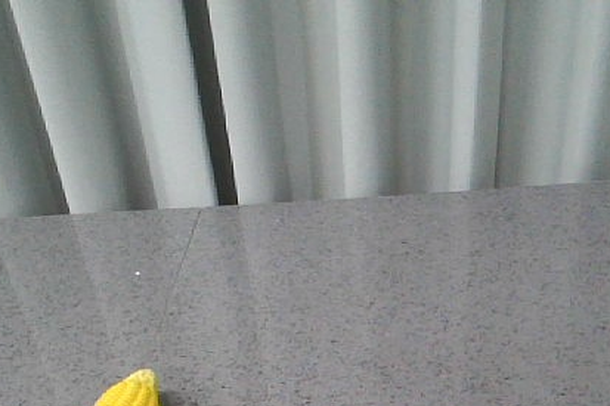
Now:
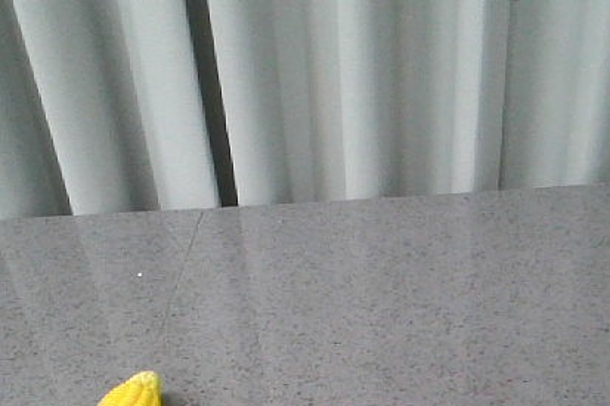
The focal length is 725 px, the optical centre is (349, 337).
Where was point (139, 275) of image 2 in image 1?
[137, 274]
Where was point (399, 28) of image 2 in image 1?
[396, 27]
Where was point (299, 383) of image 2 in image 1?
[296, 381]
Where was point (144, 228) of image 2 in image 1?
[141, 226]
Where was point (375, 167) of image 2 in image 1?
[373, 166]
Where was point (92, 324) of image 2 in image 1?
[90, 322]
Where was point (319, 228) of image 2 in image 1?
[317, 226]
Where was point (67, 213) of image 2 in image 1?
[64, 212]
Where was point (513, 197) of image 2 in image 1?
[510, 195]
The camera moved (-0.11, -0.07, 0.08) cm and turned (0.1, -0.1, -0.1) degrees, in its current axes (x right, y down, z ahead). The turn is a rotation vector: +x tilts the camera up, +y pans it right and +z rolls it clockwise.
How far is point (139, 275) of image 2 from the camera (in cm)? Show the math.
Match in image 1: (137, 274)
Lens distortion: small
Corrected for the turn = (137, 274) rotated by (-0.1, 0.1, 0.1) degrees = (139, 275)
Shift in x = 139 − 139 = 0 px, too small to triangulate
Depth by eye ≈ 63.8 cm
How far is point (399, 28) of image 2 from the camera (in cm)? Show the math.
Match in image 1: (396, 27)
Lens distortion: small
Corrected for the turn = (396, 27) rotated by (-0.1, 0.1, 0.1) degrees = (398, 29)
Shift in x = 398 − 399 = -1 px, too small to triangulate
Depth by eye ≈ 67.9 cm
